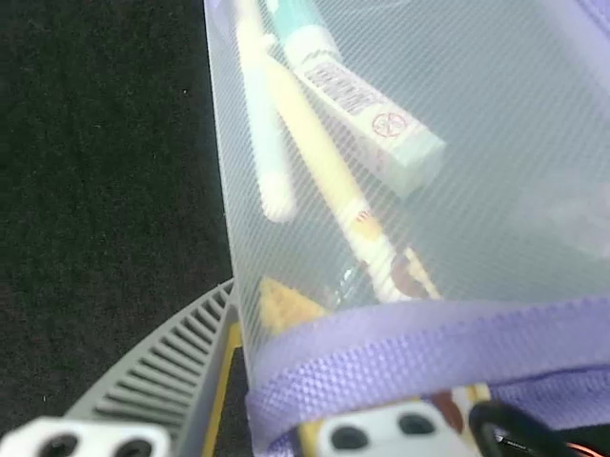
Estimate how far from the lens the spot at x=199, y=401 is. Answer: 3.5 inches
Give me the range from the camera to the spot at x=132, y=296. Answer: 9.9 inches
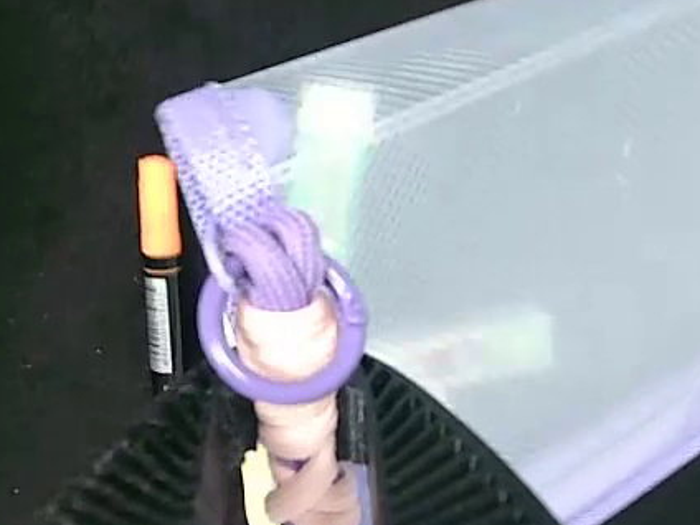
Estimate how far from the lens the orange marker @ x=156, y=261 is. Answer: 8.2 inches
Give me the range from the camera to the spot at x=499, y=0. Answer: 8.2 inches
